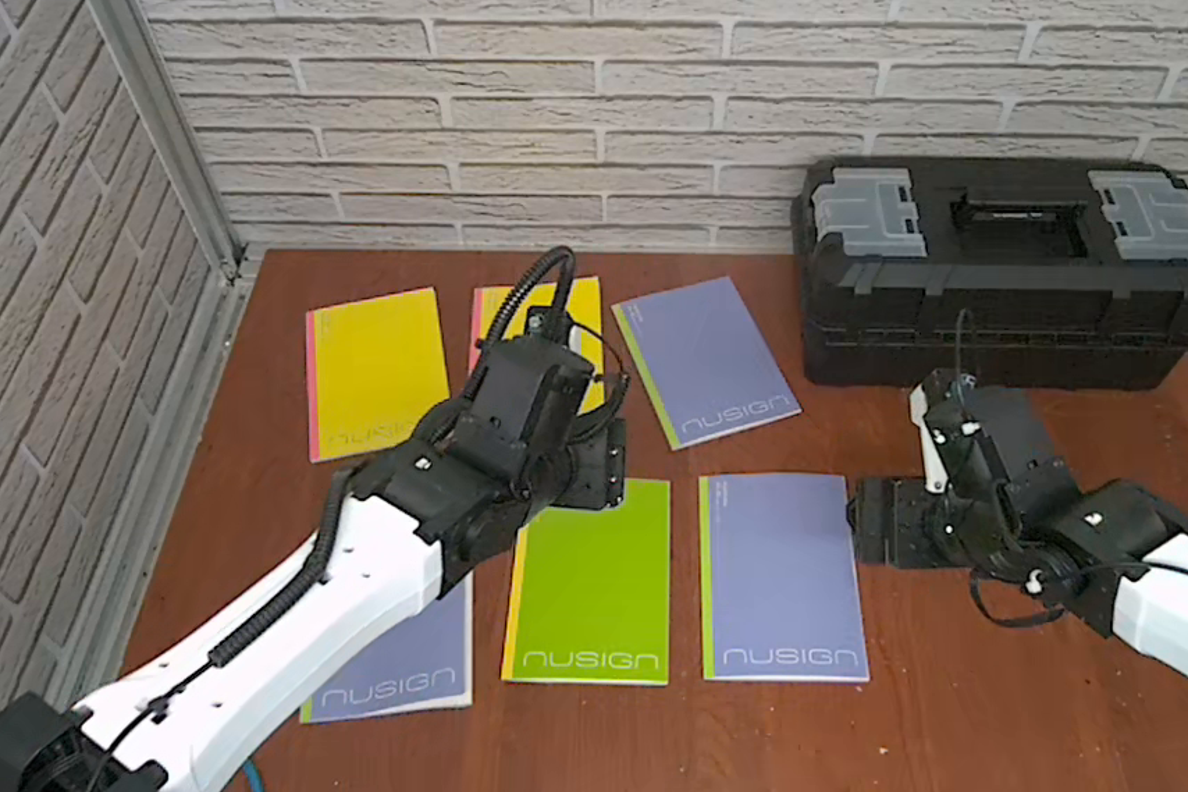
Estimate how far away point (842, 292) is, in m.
0.98
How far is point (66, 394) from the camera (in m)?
0.94
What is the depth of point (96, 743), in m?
0.43
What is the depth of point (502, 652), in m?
0.91
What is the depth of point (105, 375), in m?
1.01
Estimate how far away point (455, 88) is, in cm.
109.6
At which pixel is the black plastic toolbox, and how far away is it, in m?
(1057, 273), 0.981 m
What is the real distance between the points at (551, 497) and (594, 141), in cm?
58.2
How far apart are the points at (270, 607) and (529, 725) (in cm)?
43.9
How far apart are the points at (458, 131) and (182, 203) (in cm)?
33.1
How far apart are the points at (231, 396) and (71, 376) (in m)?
0.18
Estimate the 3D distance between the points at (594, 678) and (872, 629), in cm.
26.0
